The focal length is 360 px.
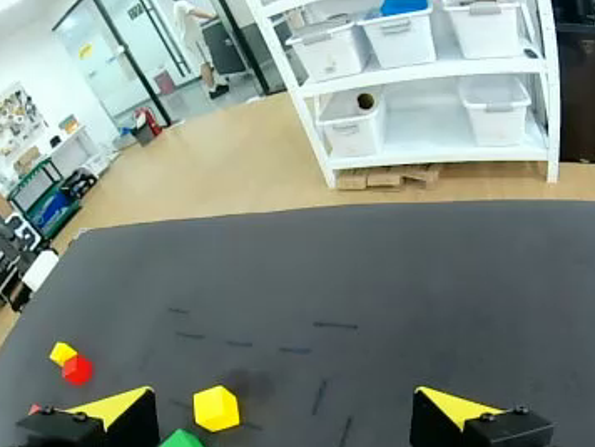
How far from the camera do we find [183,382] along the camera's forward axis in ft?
1.12

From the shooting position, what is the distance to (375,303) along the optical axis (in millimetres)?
331

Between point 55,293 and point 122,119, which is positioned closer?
point 55,293

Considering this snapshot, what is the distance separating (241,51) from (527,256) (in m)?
3.67

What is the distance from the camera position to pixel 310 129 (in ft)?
5.51

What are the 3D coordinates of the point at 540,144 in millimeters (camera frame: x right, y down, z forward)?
(1071, -387, 1278)

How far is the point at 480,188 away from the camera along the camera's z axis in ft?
4.78

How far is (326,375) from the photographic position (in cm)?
29.0

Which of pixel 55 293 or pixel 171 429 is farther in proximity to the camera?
pixel 55 293

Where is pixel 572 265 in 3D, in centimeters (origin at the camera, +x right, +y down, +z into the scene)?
(26.9, 3.1, 26.8)

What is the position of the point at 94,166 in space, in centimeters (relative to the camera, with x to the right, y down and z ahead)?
(-285.5, -88.8, 439.1)

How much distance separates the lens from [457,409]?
0.08m

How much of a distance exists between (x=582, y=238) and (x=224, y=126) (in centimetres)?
351.4

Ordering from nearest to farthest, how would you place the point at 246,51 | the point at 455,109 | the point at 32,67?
the point at 455,109 → the point at 246,51 → the point at 32,67

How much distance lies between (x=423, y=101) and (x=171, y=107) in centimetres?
378.7

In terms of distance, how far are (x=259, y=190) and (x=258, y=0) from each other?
1164mm

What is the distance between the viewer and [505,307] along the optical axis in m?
0.27

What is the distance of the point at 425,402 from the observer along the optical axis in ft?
0.31

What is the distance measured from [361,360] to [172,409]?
0.20 metres

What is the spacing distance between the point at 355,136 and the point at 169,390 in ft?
4.77

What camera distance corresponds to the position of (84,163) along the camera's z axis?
4402 mm

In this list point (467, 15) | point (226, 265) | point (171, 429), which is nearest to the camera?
point (171, 429)

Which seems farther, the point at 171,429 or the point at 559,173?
the point at 559,173
